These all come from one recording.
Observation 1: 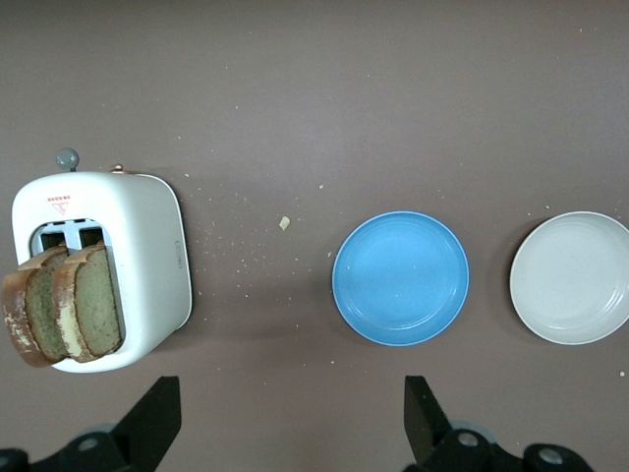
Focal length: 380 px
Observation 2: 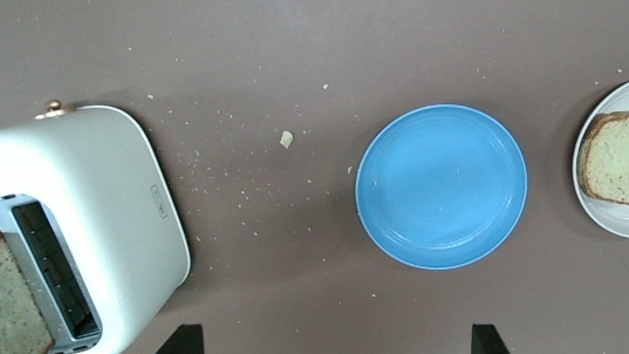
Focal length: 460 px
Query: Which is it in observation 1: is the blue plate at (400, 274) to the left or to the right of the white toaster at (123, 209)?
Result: Right
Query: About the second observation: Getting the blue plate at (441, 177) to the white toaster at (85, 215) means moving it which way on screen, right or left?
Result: Left
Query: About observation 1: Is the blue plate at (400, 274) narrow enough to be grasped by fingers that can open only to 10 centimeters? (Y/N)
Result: N
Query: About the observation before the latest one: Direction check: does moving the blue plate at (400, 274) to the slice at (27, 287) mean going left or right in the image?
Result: Left
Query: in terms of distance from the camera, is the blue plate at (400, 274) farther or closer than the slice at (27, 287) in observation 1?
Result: Farther
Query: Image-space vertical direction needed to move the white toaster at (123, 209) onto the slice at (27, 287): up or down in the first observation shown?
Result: Down
